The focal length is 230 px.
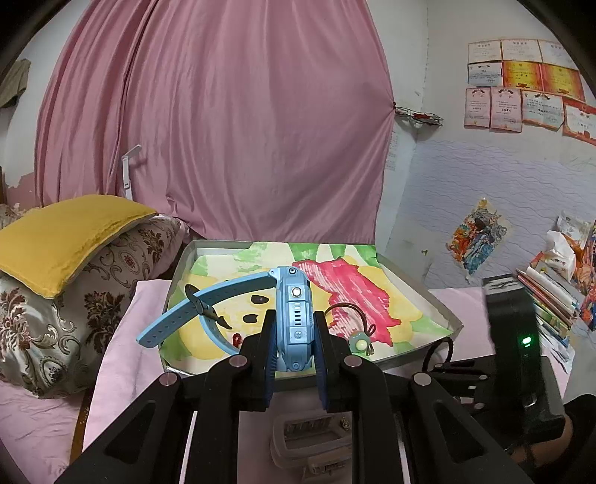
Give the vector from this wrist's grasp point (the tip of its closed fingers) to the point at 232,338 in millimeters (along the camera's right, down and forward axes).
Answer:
(-61, 44, 83)

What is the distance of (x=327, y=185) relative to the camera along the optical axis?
1.277m

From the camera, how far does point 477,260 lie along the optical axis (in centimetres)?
86.6

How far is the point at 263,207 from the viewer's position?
4.182 feet

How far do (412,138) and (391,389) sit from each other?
1.680 meters

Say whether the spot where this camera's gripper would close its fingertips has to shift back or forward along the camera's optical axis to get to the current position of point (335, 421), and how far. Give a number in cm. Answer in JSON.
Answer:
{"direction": "forward", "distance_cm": 2.0}

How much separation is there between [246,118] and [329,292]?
1.079 m

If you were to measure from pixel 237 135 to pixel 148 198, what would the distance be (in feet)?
2.021

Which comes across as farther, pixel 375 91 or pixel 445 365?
pixel 375 91

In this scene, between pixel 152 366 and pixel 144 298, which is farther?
pixel 144 298

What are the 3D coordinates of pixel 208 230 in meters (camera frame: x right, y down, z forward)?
(-0.501, -0.169, 1.272)

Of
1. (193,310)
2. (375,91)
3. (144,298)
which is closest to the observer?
(193,310)

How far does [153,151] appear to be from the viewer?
3.289 ft

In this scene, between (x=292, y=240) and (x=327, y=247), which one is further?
(x=292, y=240)

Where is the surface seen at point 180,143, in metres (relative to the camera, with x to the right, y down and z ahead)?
(-0.611, -0.625, 1.006)

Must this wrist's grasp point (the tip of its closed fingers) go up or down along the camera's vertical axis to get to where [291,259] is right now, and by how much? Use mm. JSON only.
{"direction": "up", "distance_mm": 34}

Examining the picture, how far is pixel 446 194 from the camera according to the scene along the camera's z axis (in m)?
1.073

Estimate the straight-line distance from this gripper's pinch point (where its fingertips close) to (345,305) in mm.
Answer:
166

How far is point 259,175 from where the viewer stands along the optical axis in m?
1.181

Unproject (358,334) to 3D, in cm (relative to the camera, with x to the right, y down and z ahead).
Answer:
(6.7, 7.8, 22.3)

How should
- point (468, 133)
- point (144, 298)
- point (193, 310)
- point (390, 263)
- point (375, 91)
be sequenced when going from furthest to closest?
1. point (375, 91)
2. point (468, 133)
3. point (390, 263)
4. point (144, 298)
5. point (193, 310)

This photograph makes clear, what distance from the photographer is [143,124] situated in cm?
90.5

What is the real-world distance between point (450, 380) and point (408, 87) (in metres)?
1.704

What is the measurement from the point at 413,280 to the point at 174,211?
48.53 inches

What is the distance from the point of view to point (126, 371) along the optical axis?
0.466 feet

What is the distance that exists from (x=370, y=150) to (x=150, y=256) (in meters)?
1.285

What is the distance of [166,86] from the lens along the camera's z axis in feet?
2.710
